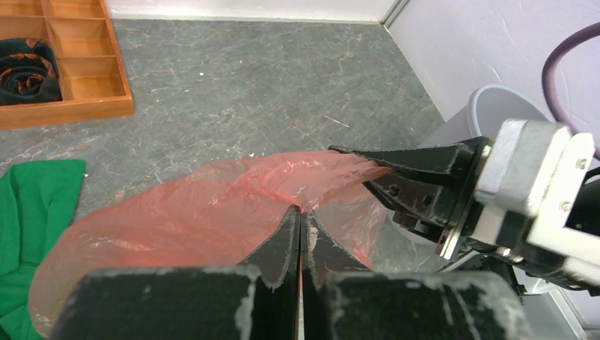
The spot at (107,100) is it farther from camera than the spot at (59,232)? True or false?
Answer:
true
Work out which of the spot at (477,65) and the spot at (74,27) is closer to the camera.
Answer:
The spot at (74,27), I think.
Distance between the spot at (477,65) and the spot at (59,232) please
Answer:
The distance is about 95.9 centimeters.
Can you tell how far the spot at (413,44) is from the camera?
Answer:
Around 95.3 centimeters.
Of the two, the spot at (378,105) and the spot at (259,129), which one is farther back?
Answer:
It would be the spot at (378,105).
